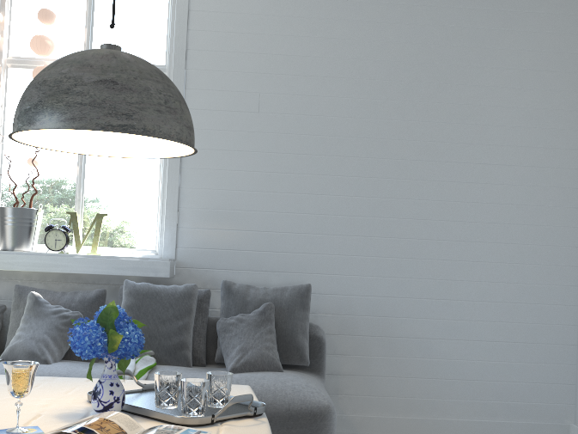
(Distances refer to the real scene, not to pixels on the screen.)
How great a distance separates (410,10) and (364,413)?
3.05m

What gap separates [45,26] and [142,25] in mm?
730

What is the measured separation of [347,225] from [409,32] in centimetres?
154

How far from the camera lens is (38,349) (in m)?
4.70

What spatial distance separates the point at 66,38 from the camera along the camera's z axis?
19.0 feet

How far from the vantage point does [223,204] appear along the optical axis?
5677 mm

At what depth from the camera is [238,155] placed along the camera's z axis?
5703 mm

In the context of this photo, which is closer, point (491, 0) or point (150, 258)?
point (150, 258)

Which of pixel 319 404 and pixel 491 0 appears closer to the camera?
pixel 319 404

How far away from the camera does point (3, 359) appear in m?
4.73

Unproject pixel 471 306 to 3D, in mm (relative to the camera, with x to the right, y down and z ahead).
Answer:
(1376, 672, 5700)

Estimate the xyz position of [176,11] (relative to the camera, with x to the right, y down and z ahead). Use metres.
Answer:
(-0.84, -1.53, 5.74)

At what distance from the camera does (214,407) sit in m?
2.60

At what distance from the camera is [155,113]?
91.1 inches

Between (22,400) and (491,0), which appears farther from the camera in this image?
(491,0)

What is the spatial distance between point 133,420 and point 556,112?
4581mm

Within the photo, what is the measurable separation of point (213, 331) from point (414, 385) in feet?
5.22

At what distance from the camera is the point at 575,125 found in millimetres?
5809

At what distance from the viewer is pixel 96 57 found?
2346 millimetres

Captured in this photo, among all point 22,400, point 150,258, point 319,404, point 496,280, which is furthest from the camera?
point 496,280

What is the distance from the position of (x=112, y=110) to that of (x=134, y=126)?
77 millimetres

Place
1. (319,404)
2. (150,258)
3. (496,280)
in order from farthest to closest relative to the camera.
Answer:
(496,280) > (150,258) > (319,404)

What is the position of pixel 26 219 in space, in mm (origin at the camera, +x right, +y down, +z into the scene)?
(-1853, 19, 5385)
